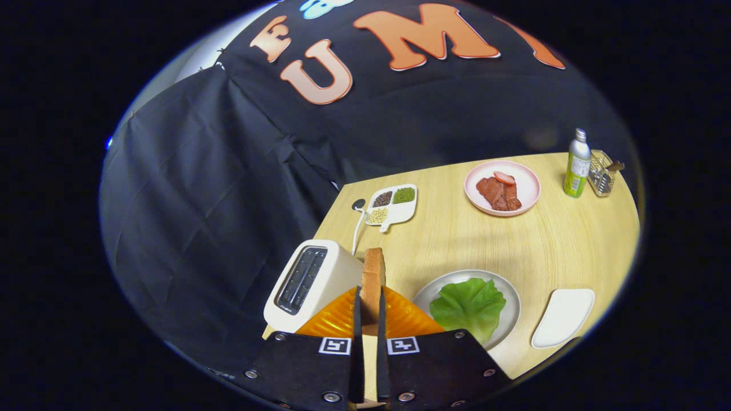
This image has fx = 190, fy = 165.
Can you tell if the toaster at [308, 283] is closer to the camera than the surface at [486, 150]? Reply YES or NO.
YES
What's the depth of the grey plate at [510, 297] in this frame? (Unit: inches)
8.3 inches
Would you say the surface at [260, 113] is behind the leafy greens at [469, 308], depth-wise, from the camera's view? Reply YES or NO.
YES
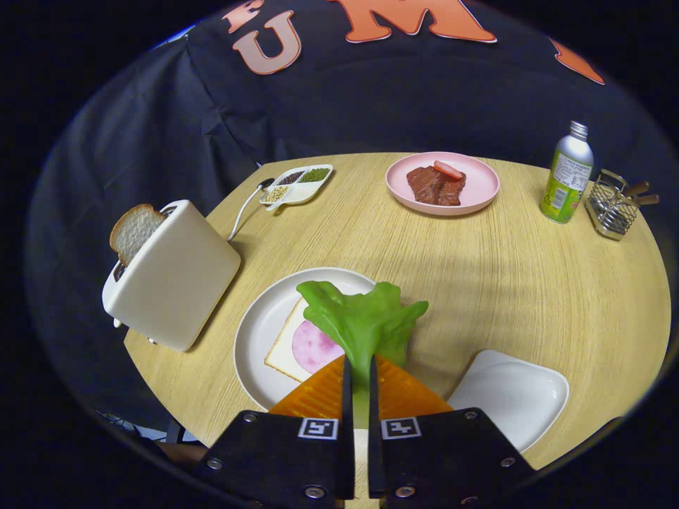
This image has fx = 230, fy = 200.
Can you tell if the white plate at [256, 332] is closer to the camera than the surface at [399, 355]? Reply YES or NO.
NO
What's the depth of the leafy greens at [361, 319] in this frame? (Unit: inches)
6.3 inches
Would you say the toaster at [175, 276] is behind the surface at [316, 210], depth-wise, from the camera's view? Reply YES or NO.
NO
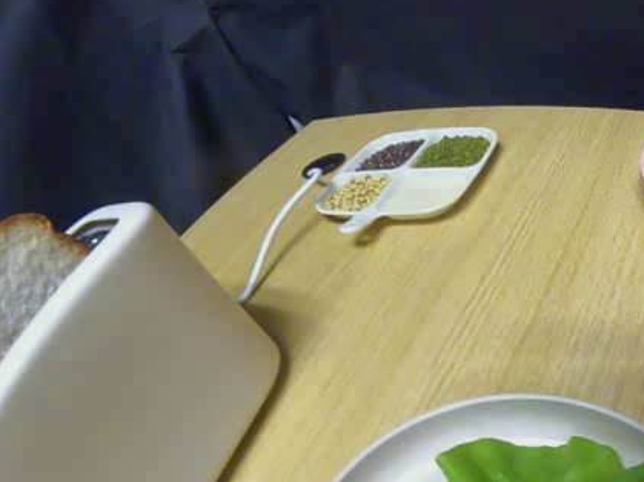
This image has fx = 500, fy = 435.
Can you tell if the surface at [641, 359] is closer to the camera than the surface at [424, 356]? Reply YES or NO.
YES
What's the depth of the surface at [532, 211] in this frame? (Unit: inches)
14.9 inches
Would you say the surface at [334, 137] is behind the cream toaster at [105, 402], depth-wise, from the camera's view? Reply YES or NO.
YES
